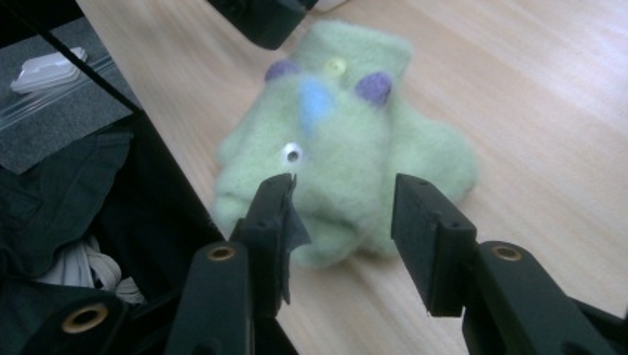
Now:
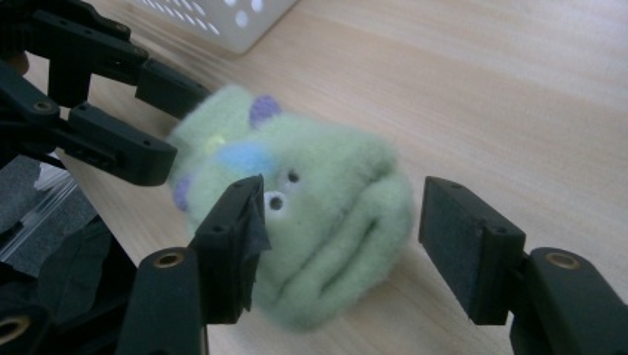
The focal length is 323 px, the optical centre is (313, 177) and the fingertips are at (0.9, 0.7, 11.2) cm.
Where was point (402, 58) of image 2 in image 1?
[478, 61]
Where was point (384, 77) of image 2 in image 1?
[459, 73]
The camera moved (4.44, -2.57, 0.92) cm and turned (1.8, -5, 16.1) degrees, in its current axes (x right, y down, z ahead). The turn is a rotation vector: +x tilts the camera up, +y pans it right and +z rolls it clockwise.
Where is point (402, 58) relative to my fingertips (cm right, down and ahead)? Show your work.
Match in image 1: (478, 61)
Lens distortion: small
Without the rotation = (478, 61) rotated by (-1.8, 5, -16.1) degrees = (473, 21)
Shift in x = 473 − 402 = 71 px
Pixels from centre = 473 − 313 = 160 px
Depth = (focal length × move right − pixels from centre × move ahead) / shift = (323 × 4.44 − 160 × 0.92) / 71 = (1434.12 − 147.2) / 71 = 1286.92 / 71 = 18.1 cm
Right of the camera = (x − centre x) × depth / focal length = (402 − 313) × 18.1 / 323 = 5.0 cm
Down from the camera = (y − centre y) × depth / focal length = (58 − 177) × 18.1 / 323 = -6.7 cm
From the fingertips = (right, down, depth) − fingertips = (5.0, -6.7, 18.1) − (0.9, 0.7, 11.2) = (4.1, -7.4, 6.9) cm
Between the fingers? no
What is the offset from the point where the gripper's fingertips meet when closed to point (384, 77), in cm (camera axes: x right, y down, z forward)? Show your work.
Match in image 1: (459, 73)
Lens distortion: small
Without the rotation = (459, 73) rotated by (-1.8, 5, -16.1) degrees = (457, 39)
Shift in x = 457 − 384 = 73 px
Pixels from centre = 457 − 313 = 144 px
Depth = (focal length × move right − pixels from centre × move ahead) / shift = (323 × 4.44 − 144 × 0.92) / 73 = (1434.12 − 132.48) / 73 = 1301.64 / 73 = 17.8 cm
Right of the camera = (x − centre x) × depth / focal length = (384 − 313) × 17.8 / 323 = 3.9 cm
Down from the camera = (y − centre y) × depth / focal length = (77 − 177) × 17.8 / 323 = -5.5 cm
From the fingertips = (right, down, depth) − fingertips = (3.9, -5.5, 17.8) − (0.9, 0.7, 11.2) = (3.0, -6.2, 6.6) cm
Between the fingers? no
